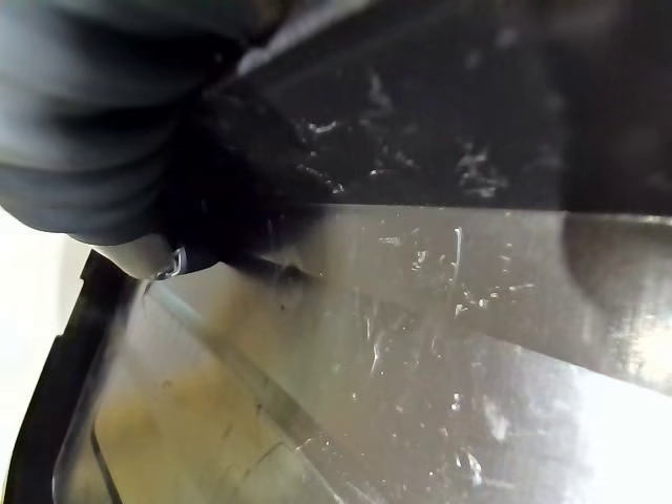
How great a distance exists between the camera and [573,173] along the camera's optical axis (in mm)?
46

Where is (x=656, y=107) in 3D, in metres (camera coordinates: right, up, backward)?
(0.036, 0.017, -0.035)

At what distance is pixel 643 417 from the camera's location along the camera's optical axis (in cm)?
3.9

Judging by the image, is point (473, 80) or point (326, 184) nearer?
point (473, 80)

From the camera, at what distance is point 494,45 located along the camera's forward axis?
3.6 centimetres

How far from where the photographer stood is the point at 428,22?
0.037m

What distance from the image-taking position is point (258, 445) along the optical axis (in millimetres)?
86

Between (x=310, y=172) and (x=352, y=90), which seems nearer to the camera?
(x=352, y=90)

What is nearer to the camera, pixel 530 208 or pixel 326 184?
pixel 530 208

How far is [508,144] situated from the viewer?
4.6 centimetres

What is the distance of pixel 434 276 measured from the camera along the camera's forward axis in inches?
2.43

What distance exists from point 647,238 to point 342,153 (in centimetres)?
4.7

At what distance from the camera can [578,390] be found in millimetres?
44

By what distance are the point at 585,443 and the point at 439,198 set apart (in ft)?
0.138

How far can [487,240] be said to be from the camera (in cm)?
5.6

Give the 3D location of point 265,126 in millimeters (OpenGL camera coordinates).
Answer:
(-11, 27, -64)

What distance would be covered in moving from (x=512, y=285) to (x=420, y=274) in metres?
0.016

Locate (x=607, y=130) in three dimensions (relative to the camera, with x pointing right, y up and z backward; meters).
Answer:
(0.034, 0.016, -0.039)

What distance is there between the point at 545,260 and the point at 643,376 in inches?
0.72

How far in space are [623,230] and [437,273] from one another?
0.026m

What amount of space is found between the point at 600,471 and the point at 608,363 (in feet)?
0.044
